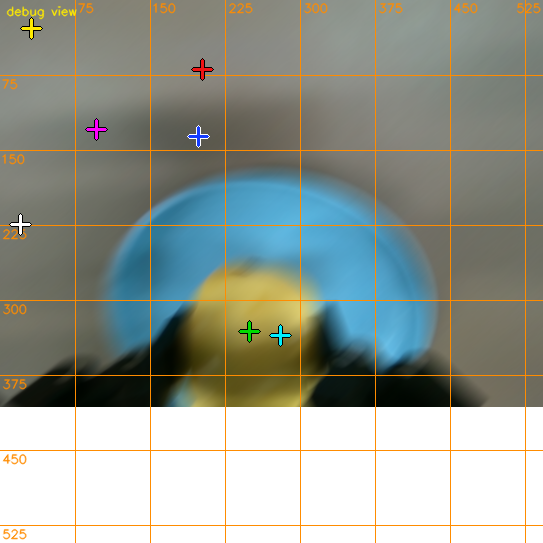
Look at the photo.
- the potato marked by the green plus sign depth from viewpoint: 121 millimetres
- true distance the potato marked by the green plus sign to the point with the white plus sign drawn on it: 192 millimetres
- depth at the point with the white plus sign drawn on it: 219 millimetres
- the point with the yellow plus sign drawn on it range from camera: 176 millimetres
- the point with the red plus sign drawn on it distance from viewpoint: 178 millimetres
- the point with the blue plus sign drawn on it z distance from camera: 190 millimetres
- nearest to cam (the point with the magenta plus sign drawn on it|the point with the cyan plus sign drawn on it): the point with the cyan plus sign drawn on it
